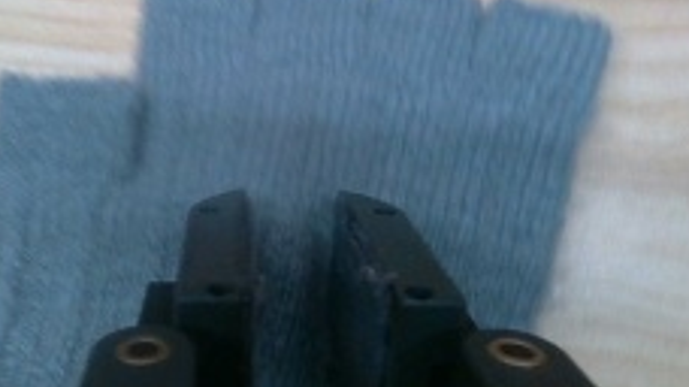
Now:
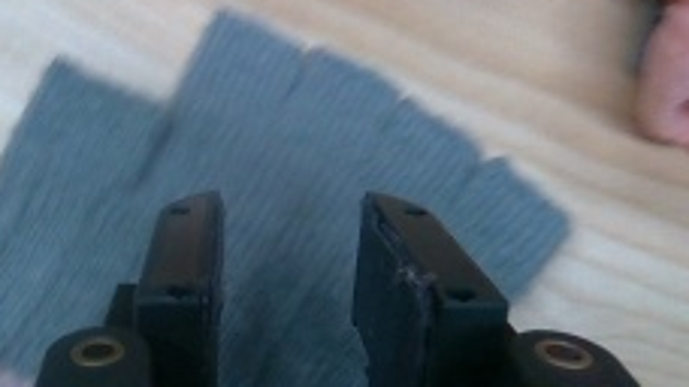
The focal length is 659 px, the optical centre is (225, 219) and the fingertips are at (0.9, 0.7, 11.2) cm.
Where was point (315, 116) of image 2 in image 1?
[291, 31]
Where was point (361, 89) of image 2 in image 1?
out of view
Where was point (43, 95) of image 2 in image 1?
[2, 115]
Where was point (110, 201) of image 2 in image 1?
[113, 195]
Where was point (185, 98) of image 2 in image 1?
[150, 64]
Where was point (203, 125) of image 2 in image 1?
[179, 84]
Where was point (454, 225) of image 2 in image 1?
[482, 79]
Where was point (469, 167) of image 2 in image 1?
[474, 17]
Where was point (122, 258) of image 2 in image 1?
[149, 251]
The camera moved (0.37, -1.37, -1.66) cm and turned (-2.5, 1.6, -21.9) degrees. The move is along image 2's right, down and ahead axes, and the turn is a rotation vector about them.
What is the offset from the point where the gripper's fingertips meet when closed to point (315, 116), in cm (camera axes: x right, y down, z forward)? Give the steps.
Match in image 1: (291, 31)
Lens distortion: small
Without the rotation = (291, 31) rotated by (2.5, -1.6, 21.9) degrees = (345, 36)
Parallax in y = 36 - 116 = -80 px
Pixels from centre = 36 - 219 = -183 px
Depth = (focal length · move down - pixels from centre · move ahead) / parallax = (659 · (-1.37) - (-183) · (-1.66)) / (-80) = (-902.83 - 303.78) / (-80) = -1206.61 / (-80) = 15.1 cm
Right of the camera = (x - centre x) · depth / focal length = (315 - 225) · 15.1 / 659 = 2.1 cm
Down from the camera = (y - centre y) · depth / focal length = (116 - 219) · 15.1 / 659 = -2.4 cm
From the fingertips = (right, down, depth) - fingertips = (2.1, -2.4, 15.1) - (0.9, 0.7, 11.2) = (1.2, -3.1, 3.9) cm
Is that point where the fingertips would close? no
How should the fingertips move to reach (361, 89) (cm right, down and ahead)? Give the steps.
Match in image 1: out of view, so can't triangulate
Depth by eye ≈ 15.4 cm
Right of the camera = (x - centre x) · depth / focal length = (361 - 225) · 15.4 / 659 = 3.2 cm
Down from the camera = (y - centre y) · depth / focal length = (89 - 219) · 15.4 / 659 = -3.0 cm
From the fingertips = (right, down, depth) - fingertips = (3.2, -3.0, 15.4) - (0.9, 0.7, 11.2) = (2.3, -3.7, 4.2) cm
Is that point where the fingertips would close? no
